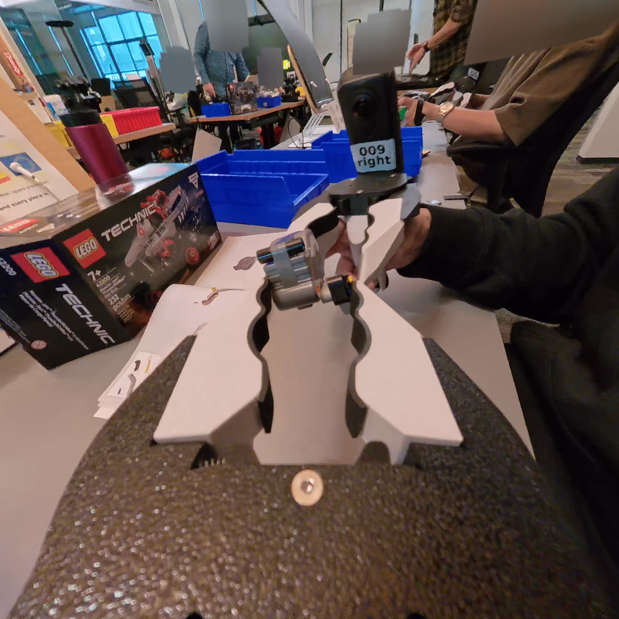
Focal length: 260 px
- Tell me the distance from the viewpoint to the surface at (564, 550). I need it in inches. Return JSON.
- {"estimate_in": 6.5}
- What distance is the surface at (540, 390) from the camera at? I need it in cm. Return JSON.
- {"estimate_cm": 24.1}
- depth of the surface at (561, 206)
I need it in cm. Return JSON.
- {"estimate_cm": 216.6}
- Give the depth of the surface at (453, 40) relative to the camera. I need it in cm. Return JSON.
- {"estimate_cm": 232.2}
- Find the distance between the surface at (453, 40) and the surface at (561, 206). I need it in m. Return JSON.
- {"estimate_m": 1.756}
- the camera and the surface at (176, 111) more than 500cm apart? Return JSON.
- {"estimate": false}
